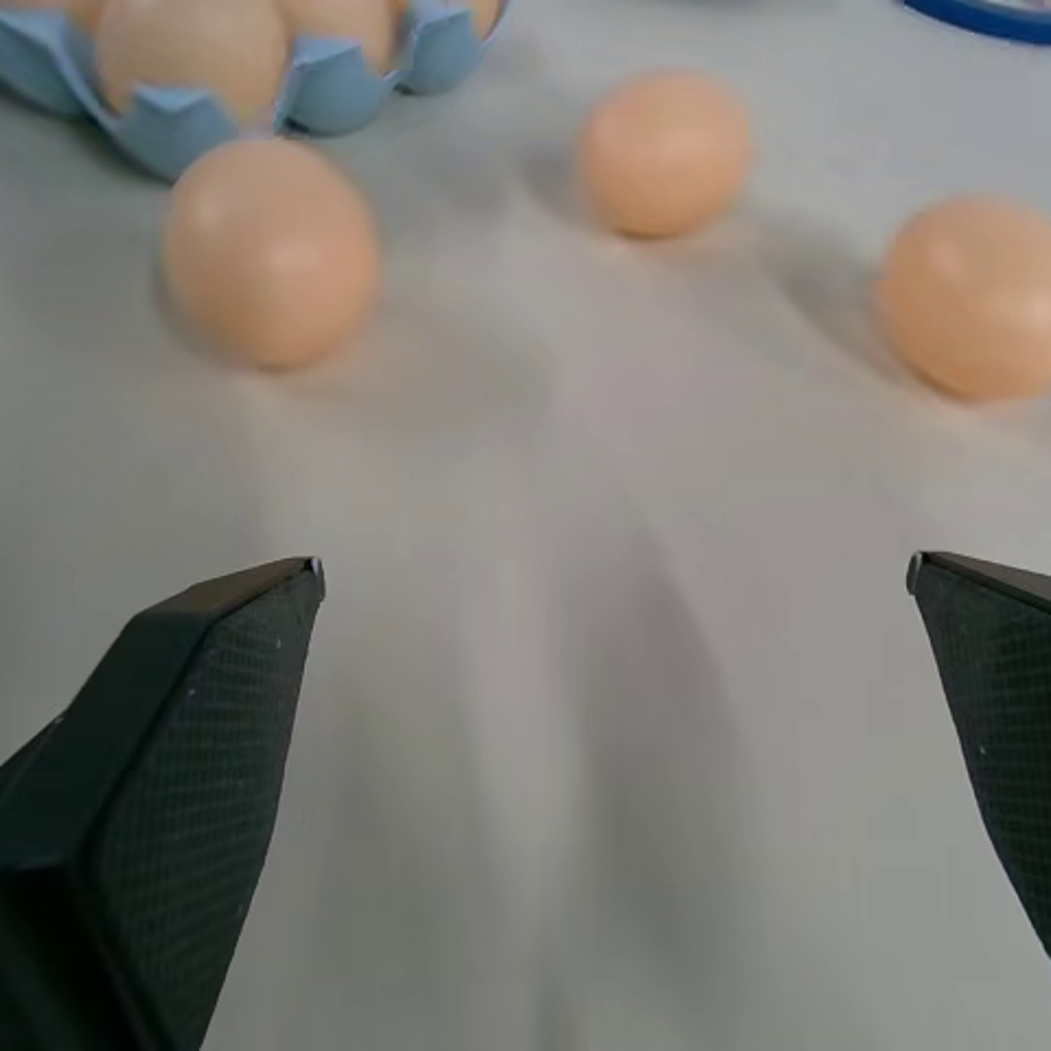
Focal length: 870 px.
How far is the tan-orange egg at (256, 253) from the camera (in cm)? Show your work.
Physical span ≈ 4.0 cm
Edge pixels: (163, 253), (379, 253)
Apparent span = 379 - 163 = 216 px
Depth = focal length * physical span / apparent span = 870 * 4.0 / 216 = 16.1 cm
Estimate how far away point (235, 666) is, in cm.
7.7
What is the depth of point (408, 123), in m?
0.254
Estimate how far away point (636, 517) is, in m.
0.172
